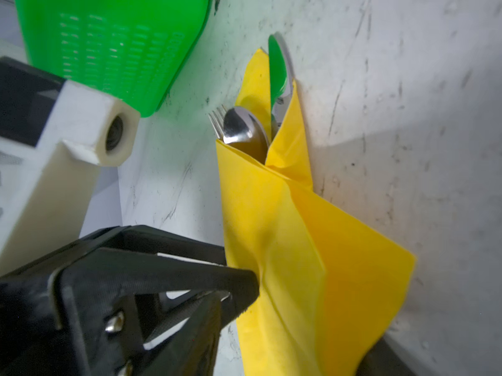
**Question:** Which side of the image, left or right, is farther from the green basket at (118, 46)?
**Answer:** right

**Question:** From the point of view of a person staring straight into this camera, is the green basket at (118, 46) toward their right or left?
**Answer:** right

